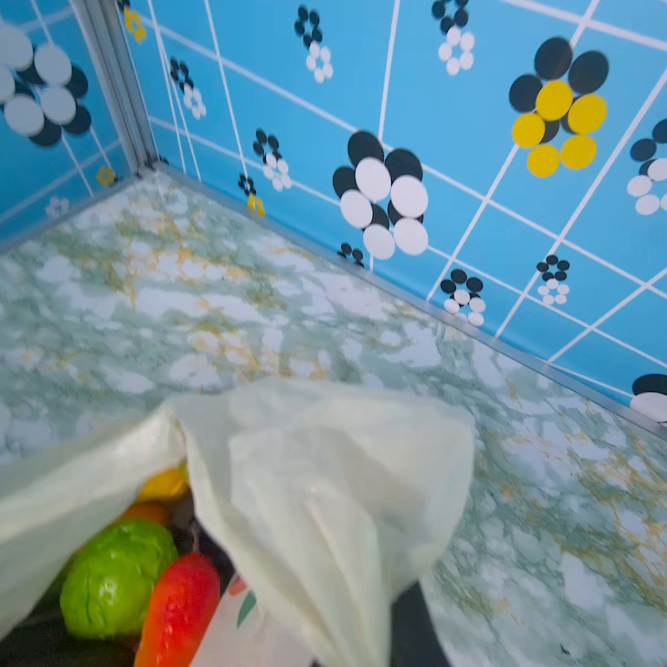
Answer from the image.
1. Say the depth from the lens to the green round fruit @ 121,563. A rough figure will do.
From the viewpoint of this photo, the green round fruit @ 121,563 is 26 cm away.
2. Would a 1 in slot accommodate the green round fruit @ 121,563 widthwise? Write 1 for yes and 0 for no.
0
